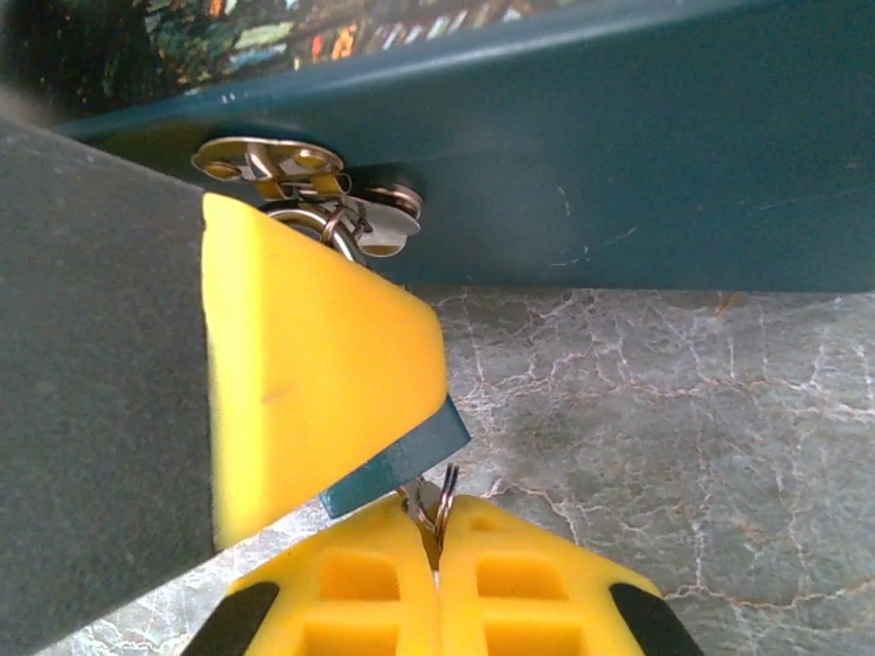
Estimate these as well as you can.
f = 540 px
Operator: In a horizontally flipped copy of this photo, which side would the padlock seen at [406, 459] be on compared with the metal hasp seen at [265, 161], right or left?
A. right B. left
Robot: B. left
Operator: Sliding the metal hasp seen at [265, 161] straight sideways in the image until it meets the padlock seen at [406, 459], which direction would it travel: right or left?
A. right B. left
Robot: A. right
